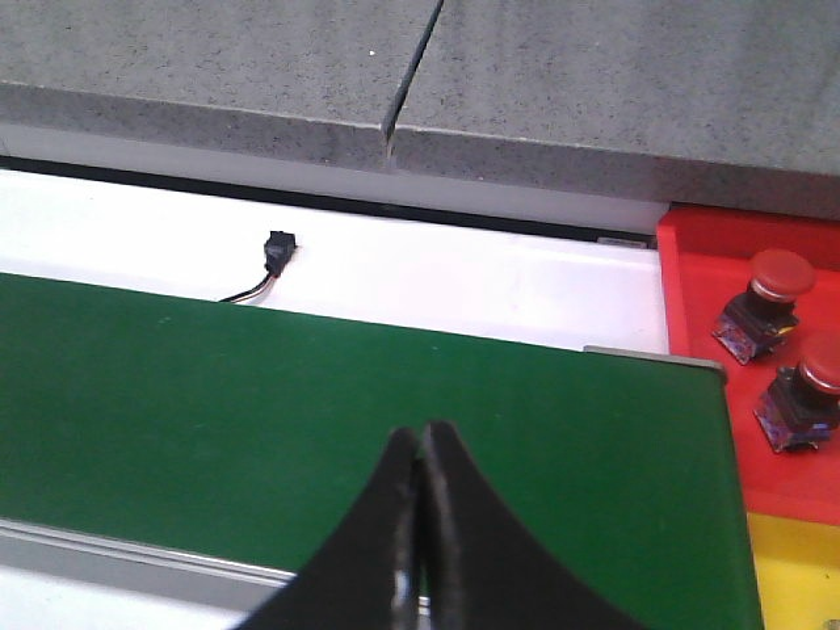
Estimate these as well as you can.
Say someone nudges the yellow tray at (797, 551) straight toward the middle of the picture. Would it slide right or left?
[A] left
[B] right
[A]
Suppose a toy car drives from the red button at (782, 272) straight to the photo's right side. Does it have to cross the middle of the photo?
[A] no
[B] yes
[A]
